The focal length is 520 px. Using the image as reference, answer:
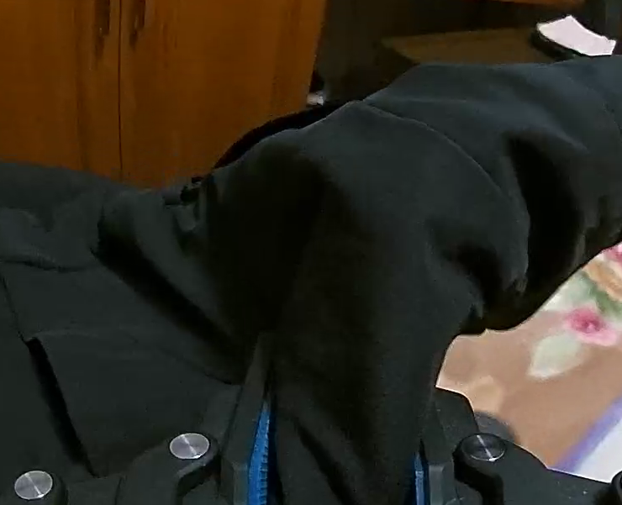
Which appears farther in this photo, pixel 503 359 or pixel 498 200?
pixel 503 359

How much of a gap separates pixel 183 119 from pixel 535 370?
0.764 metres

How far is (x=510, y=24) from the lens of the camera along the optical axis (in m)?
1.348

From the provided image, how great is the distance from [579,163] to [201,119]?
34.53 inches

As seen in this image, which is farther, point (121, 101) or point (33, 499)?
point (121, 101)

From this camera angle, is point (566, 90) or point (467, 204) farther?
point (566, 90)

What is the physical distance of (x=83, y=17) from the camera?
0.675 m

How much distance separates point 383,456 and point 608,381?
294 mm

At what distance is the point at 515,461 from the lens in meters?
0.075

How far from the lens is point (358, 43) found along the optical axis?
44.28 inches

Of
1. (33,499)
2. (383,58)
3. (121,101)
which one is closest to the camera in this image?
(33,499)

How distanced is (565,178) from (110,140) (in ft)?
2.765

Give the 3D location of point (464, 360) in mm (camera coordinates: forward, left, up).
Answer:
(308, -91, -65)

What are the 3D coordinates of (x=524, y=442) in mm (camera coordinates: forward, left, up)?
(265, -115, -105)

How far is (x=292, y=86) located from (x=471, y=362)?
2.647ft

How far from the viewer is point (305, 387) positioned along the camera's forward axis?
10.1 centimetres

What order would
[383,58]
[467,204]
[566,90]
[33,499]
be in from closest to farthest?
[33,499] → [467,204] → [566,90] → [383,58]

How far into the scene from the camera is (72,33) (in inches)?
26.83

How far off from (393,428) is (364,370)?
12 mm

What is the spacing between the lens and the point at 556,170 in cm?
12.1

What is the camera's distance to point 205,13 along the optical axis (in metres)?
0.794

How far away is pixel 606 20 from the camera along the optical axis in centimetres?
128.5

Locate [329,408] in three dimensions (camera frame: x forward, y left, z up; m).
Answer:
(0.096, -0.003, -0.029)
